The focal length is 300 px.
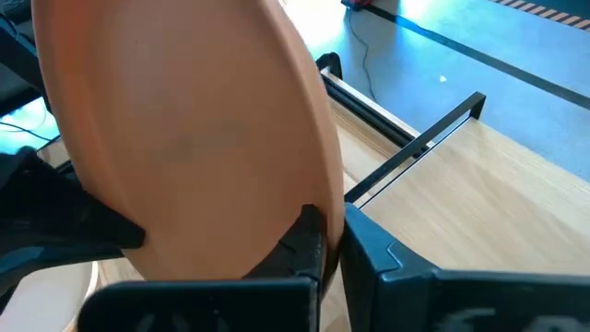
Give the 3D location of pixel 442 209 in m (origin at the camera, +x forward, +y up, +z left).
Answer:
(0.272, -0.040, -0.129)

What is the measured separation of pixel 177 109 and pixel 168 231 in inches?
3.09

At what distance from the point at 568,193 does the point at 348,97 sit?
366 mm

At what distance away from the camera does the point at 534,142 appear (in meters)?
1.406

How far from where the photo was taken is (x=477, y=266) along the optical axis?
0.241 m

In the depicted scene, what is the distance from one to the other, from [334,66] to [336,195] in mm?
576

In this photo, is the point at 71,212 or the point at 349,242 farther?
the point at 71,212

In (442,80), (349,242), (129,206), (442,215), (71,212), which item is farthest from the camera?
(442,80)

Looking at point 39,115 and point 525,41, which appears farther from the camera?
point 525,41

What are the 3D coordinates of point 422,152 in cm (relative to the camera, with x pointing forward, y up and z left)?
(36.0, 1.7, -14.7)

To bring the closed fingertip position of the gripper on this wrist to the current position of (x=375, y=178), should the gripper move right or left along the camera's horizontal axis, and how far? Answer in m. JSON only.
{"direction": "right", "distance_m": 0.055}

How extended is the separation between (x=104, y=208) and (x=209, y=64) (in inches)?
4.76

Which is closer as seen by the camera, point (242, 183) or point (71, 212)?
point (242, 183)

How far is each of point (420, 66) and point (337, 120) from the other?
5.021 ft

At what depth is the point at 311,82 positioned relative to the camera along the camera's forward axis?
0.081 metres

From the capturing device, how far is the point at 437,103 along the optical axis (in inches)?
64.67

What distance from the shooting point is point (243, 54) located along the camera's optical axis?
115mm

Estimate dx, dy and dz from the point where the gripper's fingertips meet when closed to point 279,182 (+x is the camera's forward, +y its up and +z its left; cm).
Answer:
(1.6, 1.2, 1.9)

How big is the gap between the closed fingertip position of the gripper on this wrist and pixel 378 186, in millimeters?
202

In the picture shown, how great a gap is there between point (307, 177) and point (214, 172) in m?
0.063

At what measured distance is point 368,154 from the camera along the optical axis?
1.631 feet

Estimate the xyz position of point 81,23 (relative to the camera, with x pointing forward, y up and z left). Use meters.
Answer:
(0.151, 0.073, 0.112)

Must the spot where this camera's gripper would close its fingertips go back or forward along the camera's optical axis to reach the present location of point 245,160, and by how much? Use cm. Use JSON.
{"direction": "forward", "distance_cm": 2.8}

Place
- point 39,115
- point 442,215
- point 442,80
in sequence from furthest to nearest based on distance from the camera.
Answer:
point 442,80 → point 39,115 → point 442,215

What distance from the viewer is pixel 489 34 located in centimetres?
187.0

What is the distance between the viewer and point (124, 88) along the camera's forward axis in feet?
0.538

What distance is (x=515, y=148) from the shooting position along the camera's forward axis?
0.957 ft
